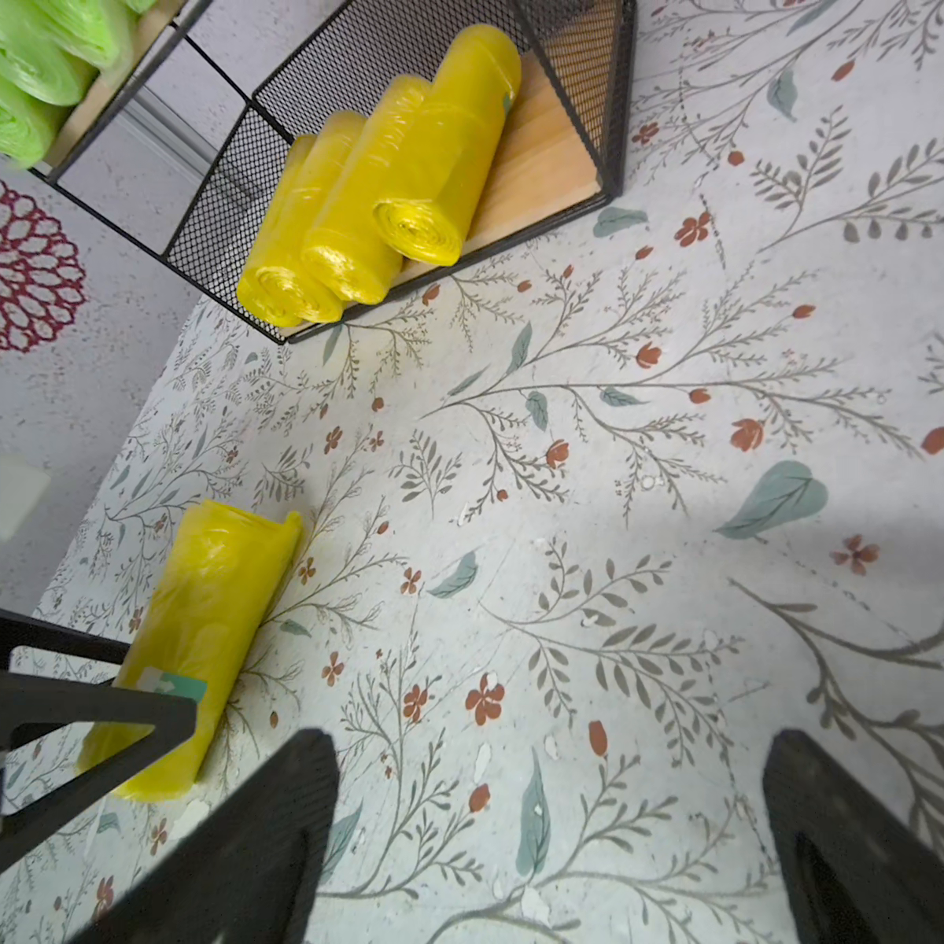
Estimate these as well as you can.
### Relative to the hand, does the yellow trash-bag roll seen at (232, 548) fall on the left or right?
left

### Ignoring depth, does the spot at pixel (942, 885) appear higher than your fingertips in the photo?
no

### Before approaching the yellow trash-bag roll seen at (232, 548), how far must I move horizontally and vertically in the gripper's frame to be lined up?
left by 16.7cm, down by 7.3cm

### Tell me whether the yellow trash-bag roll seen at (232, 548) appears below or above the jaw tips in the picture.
above

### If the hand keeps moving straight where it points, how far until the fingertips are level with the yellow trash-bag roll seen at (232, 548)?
16.4cm

